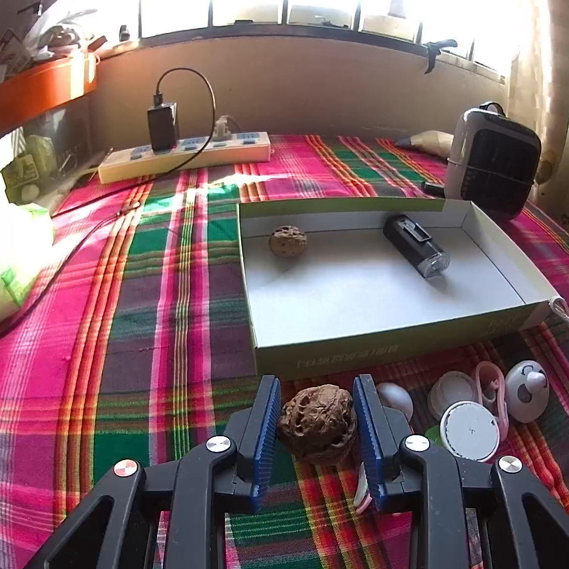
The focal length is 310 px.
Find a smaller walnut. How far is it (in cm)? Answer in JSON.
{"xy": [288, 240], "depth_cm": 23.0}
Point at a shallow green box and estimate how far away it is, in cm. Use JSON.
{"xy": [341, 355], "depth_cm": 16.8}
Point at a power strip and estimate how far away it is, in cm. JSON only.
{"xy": [185, 155], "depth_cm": 36.2}
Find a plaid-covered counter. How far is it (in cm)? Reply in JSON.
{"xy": [112, 325], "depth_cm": 18.9}
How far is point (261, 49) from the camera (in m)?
0.428
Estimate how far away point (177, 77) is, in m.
0.426
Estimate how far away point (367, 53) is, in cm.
45.9
